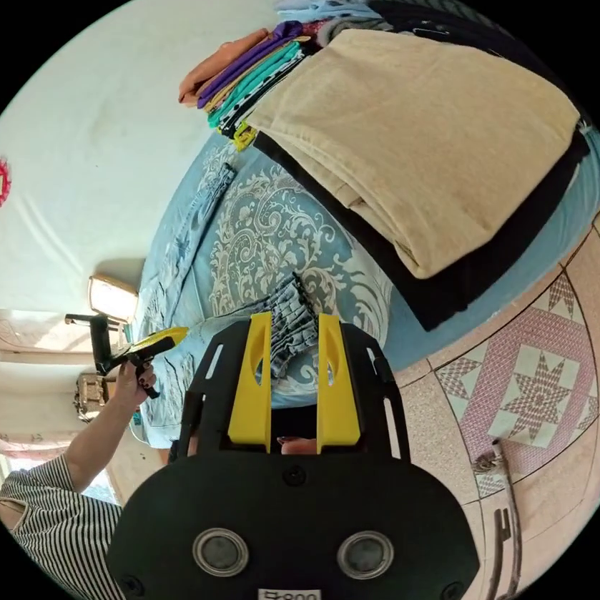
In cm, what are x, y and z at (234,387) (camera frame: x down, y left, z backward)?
(3.3, 2.5, -6.9)

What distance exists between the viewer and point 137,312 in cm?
100.5

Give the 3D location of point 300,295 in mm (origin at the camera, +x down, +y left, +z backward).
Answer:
(-6, 0, -251)

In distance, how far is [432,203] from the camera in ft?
0.336

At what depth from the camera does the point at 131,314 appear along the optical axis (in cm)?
108.1

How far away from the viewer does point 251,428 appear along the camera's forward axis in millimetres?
57

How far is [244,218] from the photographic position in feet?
1.223

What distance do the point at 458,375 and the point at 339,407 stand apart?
0.714m

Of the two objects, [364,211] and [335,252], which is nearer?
[364,211]

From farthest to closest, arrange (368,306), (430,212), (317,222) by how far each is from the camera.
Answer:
(317,222)
(368,306)
(430,212)

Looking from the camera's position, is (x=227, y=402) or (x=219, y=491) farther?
(x=227, y=402)

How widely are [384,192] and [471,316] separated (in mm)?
171

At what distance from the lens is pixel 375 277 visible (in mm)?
203

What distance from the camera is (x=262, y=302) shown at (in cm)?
30.0

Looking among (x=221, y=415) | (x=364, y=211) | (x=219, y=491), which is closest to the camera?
(x=219, y=491)

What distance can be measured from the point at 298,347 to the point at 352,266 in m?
0.115

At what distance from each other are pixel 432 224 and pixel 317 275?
160mm

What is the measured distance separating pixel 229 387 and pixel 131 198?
1.109m

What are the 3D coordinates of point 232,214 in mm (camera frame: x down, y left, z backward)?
(-188, 145, -403)

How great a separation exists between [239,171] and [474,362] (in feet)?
2.875

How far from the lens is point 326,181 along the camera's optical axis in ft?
0.497

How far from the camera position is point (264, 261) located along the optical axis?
1.046 ft

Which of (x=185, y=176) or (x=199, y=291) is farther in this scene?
(x=185, y=176)
